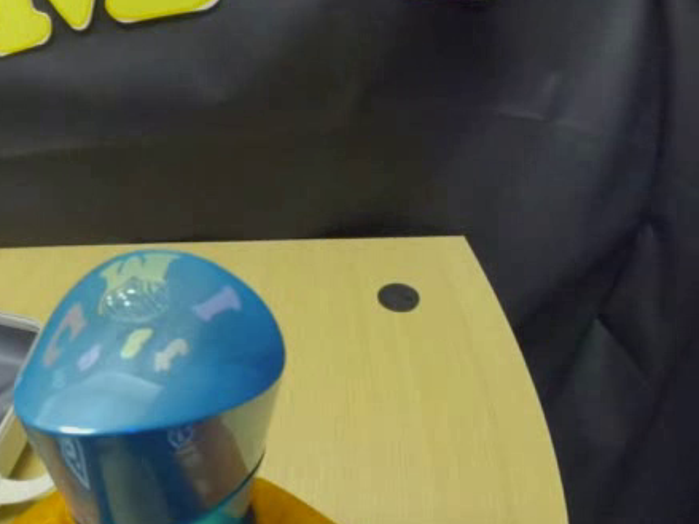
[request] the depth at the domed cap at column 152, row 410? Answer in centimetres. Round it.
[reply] Its depth is about 6 centimetres.
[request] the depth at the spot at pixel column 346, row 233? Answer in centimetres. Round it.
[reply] Its depth is about 81 centimetres.
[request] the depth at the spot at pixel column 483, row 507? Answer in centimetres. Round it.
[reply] Its depth is about 42 centimetres.
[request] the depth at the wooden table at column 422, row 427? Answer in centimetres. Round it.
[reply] Its depth is about 50 centimetres.
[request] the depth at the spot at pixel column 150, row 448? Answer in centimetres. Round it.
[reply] Its depth is about 6 centimetres.
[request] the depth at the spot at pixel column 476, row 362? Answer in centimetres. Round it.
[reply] Its depth is about 58 centimetres.
